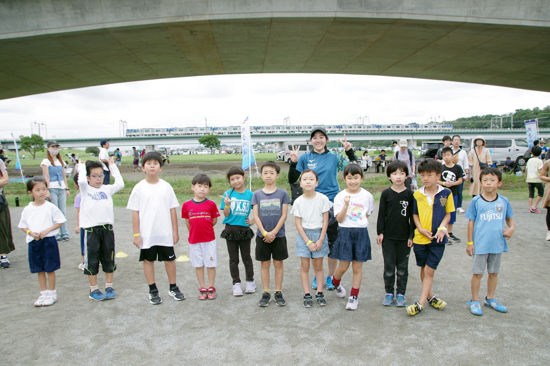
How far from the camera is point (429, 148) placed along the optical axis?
25.5 m

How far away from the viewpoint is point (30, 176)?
1789 cm

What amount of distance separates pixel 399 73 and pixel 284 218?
15.1m

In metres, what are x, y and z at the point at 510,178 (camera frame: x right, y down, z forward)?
(11.87, -0.24, 15.27)

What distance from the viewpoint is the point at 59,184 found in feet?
21.1

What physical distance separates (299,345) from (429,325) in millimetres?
1361

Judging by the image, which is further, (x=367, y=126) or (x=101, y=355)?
(x=367, y=126)

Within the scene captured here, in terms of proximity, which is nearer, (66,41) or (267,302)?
(267,302)

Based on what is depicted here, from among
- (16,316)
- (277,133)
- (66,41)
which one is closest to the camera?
(16,316)

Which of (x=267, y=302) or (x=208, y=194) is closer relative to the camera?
(x=267, y=302)

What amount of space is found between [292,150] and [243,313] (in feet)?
6.84

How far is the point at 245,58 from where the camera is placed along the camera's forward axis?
45.0 ft

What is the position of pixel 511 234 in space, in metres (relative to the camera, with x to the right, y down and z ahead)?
(2.56, 0.56, 3.29)

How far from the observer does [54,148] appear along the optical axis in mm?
6234

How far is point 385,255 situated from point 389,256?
0.18 feet

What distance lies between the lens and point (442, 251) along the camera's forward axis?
10.9ft

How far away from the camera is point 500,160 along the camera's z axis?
22.8 m

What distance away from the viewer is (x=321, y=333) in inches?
116

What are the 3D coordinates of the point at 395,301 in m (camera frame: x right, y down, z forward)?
(1.41, 1.39, 3.55)

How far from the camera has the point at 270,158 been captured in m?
48.3

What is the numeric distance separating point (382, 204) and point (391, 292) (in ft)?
3.37

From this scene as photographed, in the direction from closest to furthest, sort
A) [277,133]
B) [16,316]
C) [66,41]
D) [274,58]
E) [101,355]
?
1. [101,355]
2. [16,316]
3. [66,41]
4. [274,58]
5. [277,133]

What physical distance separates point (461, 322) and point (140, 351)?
3113mm
